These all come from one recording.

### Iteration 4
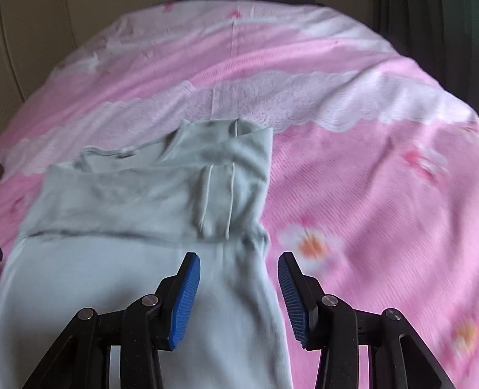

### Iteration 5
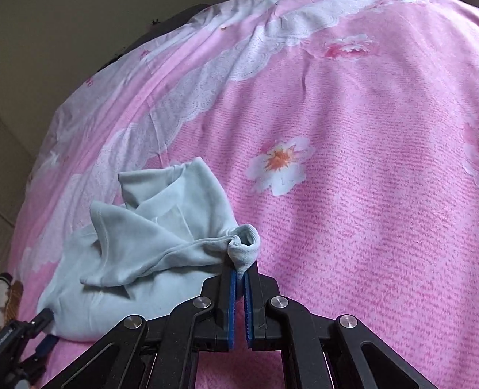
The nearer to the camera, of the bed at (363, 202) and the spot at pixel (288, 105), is the bed at (363, 202).
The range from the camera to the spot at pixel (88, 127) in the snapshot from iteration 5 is 0.474 metres.
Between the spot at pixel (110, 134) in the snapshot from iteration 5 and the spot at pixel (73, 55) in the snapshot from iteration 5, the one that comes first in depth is the spot at pixel (110, 134) in the snapshot from iteration 5.
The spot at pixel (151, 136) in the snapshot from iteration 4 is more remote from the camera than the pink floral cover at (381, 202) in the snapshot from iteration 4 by 0.109 metres.
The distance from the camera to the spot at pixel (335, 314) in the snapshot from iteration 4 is 0.065 metres.
